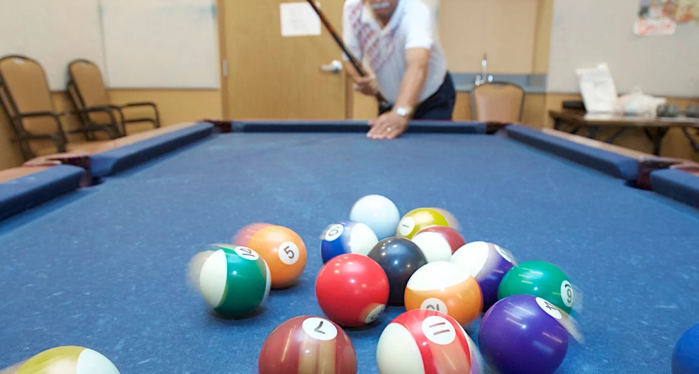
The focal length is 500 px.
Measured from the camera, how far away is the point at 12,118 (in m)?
3.35

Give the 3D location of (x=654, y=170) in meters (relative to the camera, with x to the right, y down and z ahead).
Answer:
(0.90, -0.05, 1.41)

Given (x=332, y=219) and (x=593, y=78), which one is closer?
(x=332, y=219)

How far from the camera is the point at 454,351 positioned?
535 millimetres

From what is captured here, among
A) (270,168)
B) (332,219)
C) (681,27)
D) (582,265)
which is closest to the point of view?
(582,265)

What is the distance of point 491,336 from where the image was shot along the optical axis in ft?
1.87

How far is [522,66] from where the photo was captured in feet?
15.3

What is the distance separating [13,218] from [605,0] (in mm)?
4471

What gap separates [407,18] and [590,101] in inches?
86.7

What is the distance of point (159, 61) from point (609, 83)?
390 cm

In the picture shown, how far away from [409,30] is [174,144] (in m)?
1.38

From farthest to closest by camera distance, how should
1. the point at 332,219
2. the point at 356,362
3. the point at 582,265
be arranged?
the point at 332,219, the point at 582,265, the point at 356,362

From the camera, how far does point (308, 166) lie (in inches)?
69.2

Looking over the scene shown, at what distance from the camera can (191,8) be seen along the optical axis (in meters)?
4.39

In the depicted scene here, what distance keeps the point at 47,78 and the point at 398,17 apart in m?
2.71

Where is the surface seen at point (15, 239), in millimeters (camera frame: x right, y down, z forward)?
(-656, 103, 1026)

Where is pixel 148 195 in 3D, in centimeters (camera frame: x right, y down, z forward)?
(-54, 2, 137)

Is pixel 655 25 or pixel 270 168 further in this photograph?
pixel 655 25

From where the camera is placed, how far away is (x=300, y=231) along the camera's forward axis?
1.08 metres

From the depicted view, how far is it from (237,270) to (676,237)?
0.89 metres

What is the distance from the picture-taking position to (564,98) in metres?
4.30

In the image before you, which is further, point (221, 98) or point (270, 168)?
point (221, 98)

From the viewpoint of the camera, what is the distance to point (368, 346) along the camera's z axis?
2.12 feet
